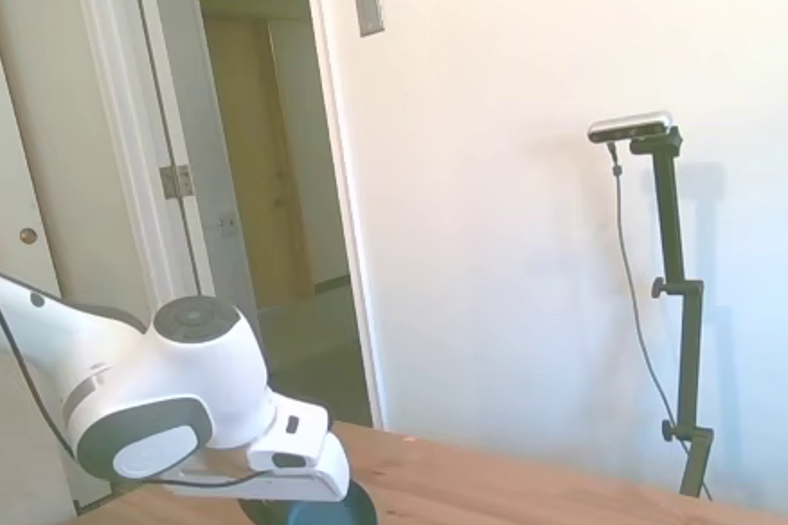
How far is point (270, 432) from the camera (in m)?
0.675
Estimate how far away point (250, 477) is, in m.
0.729
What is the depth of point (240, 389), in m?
0.617
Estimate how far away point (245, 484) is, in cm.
73.9
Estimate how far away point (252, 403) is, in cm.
63.9
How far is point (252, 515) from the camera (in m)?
0.792
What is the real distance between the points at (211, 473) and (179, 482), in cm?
4.2
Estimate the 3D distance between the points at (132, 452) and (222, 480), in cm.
17.1
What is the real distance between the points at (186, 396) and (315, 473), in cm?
17.6
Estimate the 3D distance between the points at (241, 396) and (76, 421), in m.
0.133
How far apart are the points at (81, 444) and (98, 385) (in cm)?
4.9
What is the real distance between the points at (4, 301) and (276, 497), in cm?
32.6
